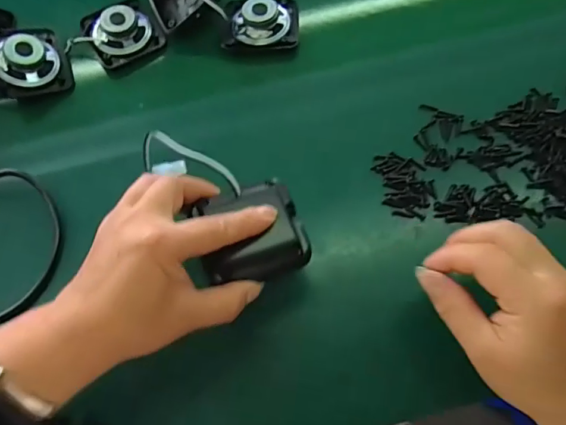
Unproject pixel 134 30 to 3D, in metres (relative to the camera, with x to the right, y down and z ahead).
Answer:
(-0.141, -0.174, 0.446)

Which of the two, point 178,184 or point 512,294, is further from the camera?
point 178,184

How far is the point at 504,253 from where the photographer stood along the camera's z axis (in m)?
0.26

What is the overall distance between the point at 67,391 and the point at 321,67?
1.172 ft

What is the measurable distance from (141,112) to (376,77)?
22.8 cm

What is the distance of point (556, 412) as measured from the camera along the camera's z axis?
0.26m

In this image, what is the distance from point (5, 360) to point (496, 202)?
0.34 metres

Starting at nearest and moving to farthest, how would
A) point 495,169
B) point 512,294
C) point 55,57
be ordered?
point 512,294
point 495,169
point 55,57

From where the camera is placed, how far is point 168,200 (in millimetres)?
286

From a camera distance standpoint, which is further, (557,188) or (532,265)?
(557,188)

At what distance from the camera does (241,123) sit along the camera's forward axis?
0.45m

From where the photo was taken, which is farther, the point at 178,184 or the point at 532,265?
the point at 178,184

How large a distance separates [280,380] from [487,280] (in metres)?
0.17

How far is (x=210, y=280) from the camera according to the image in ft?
0.98

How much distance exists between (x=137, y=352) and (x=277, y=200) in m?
0.13

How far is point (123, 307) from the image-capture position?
9.83 inches

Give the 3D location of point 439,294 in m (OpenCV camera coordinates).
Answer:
(0.093, 0.049, 0.283)

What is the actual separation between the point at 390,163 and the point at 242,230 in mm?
160

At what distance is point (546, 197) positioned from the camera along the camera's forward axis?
37.3cm

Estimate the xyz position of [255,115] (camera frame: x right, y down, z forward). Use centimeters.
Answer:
(-2.7, -9.2, 45.0)

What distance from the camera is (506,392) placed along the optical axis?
0.27 m

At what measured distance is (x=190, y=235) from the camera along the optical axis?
0.866 feet

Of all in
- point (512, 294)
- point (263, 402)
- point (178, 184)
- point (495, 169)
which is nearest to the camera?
point (512, 294)
